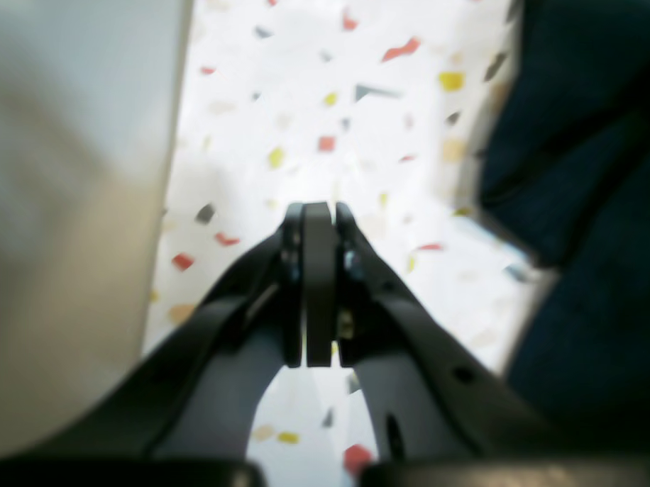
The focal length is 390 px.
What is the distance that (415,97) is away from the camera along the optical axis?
18.5 centimetres

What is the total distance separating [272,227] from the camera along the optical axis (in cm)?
18.6

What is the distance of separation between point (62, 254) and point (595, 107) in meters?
0.267

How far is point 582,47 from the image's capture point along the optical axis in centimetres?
17.4

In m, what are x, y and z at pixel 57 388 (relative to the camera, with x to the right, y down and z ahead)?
(-0.138, 0.075, 0.193)

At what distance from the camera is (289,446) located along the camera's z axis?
0.170m

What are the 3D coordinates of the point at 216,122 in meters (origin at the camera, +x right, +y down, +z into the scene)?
(-0.055, -0.061, 0.195)

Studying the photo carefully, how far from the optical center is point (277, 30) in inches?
7.90

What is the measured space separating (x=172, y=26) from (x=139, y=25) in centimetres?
2.0

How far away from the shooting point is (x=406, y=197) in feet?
0.585

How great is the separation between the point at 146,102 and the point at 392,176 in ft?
0.446

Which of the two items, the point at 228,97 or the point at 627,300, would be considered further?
the point at 228,97

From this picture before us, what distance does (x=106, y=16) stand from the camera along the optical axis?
213 mm

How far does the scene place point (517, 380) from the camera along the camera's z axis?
0.159 m

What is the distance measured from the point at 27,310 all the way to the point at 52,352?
28 mm

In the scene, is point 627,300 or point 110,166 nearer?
point 627,300

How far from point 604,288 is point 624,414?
5.0 cm

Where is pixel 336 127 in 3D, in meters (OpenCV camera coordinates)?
(0.005, -0.056, 0.188)

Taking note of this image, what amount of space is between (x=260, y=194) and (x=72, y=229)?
4.14 inches

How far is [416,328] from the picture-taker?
0.072m

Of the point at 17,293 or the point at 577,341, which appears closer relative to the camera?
the point at 577,341
